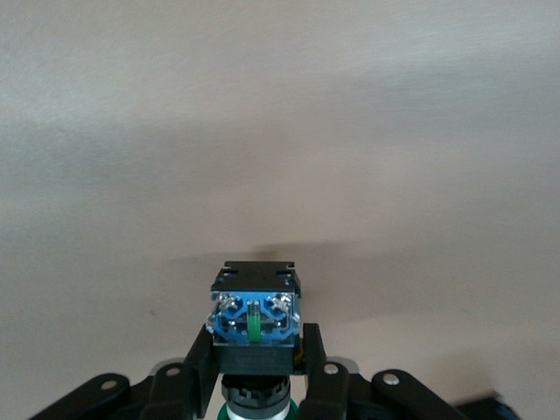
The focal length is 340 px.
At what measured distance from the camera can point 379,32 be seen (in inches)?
5.71

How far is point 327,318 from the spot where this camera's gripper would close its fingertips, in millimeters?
44

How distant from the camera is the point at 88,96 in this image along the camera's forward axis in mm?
149

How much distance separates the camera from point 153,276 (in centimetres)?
17.8

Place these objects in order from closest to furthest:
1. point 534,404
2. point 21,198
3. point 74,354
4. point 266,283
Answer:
point 266,283 < point 21,198 < point 74,354 < point 534,404

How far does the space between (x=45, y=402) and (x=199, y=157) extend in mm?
177

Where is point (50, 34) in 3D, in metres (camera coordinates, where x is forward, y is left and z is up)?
(0.141, 0.098, 0.075)

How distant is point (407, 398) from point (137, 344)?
0.152 metres

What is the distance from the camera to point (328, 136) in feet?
0.520

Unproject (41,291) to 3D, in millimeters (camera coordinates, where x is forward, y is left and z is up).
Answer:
(179, 128, -41)

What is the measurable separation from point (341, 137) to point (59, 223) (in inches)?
5.69

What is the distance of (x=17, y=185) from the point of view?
0.161 m

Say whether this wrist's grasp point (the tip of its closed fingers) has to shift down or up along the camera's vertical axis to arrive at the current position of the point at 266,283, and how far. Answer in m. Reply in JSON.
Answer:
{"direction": "up", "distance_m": 0.034}

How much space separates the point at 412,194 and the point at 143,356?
6.80 inches

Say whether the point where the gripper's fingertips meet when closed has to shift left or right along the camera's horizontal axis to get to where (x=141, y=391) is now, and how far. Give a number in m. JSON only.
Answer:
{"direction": "left", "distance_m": 0.037}

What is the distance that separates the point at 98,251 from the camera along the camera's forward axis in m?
0.173

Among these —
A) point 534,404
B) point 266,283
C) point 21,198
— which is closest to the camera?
point 266,283

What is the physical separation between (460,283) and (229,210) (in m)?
0.131

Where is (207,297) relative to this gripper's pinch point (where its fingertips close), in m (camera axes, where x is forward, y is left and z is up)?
(0.019, 0.030, 0.017)

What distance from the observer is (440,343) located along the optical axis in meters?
0.197

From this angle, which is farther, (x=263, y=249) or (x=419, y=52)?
(x=263, y=249)

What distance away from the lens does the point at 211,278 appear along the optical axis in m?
0.179

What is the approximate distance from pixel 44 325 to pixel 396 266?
0.640ft

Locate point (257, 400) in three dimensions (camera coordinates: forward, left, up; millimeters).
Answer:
(139, 10, -77)

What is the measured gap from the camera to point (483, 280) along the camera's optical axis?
0.185 meters

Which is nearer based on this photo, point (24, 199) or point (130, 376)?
point (24, 199)
